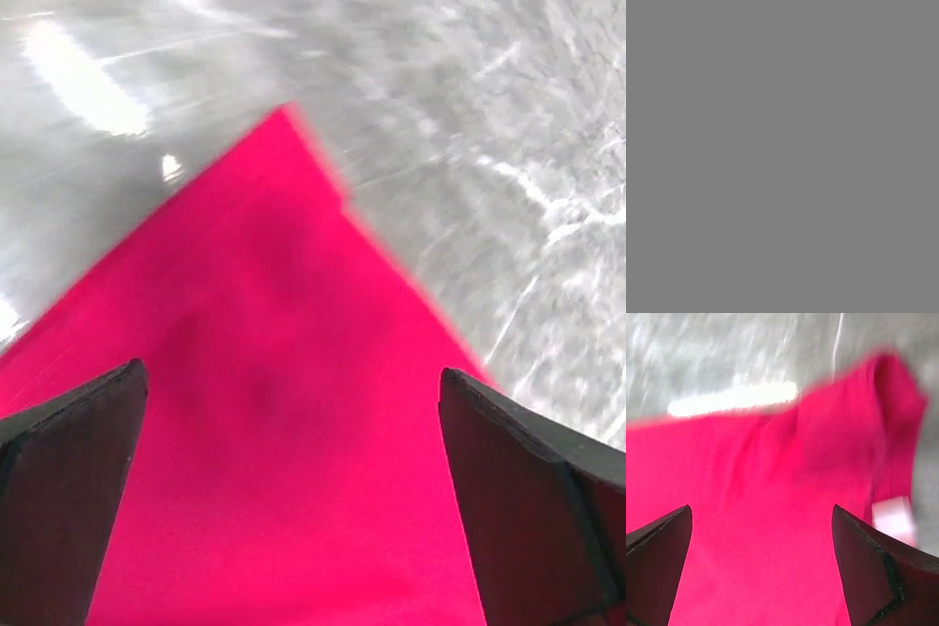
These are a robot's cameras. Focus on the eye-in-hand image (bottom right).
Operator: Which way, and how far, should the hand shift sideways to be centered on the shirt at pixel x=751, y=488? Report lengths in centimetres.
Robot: 1.2 cm left.
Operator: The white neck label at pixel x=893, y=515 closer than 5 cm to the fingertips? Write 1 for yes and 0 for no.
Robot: 0
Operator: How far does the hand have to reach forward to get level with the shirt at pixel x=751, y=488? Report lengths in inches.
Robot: 2.6 in.
